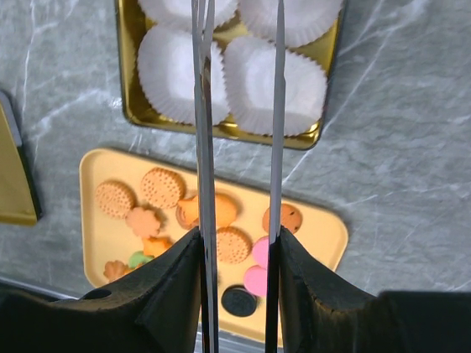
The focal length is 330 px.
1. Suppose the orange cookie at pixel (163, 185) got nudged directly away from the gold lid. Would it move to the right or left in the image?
right
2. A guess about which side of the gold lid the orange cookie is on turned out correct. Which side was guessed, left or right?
right
